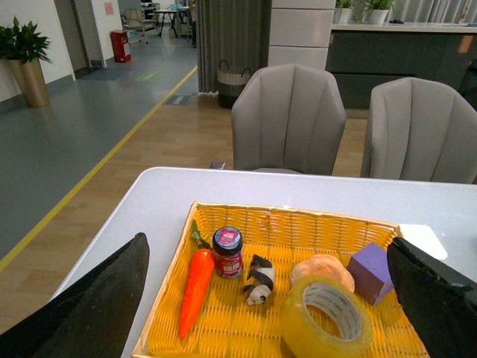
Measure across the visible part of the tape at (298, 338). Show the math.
Real size ≈ 11.9 cm
Opposite edges: (279, 316), (371, 316)
Size in pixels = 371 − 279 = 92 px
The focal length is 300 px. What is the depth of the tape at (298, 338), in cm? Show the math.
Distance = focal length × real size ÷ size in pixels = 300 × 11.9 ÷ 92 = 38.8 cm
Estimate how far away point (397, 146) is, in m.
0.983
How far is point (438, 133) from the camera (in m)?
0.979
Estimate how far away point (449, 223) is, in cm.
63.7
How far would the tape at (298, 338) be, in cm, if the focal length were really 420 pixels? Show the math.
Distance = focal length × real size ÷ size in pixels = 420 × 11.9 ÷ 92 = 54.3 cm
